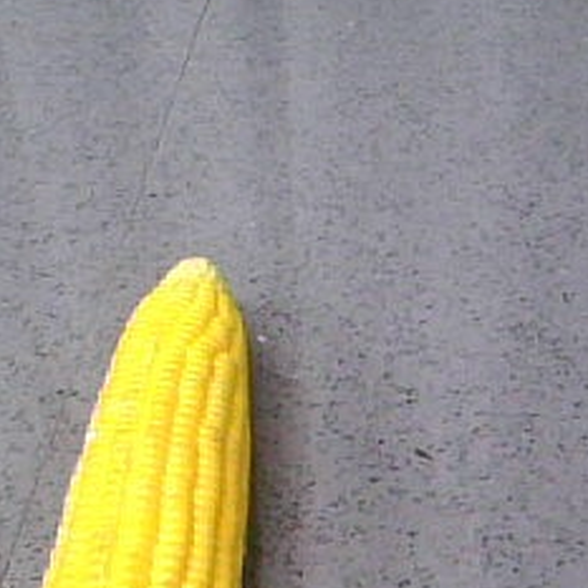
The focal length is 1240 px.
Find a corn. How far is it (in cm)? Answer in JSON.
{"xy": [142, 584], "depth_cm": 30.9}
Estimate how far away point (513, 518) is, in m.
0.379
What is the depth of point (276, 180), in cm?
53.5
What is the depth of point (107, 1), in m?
0.684
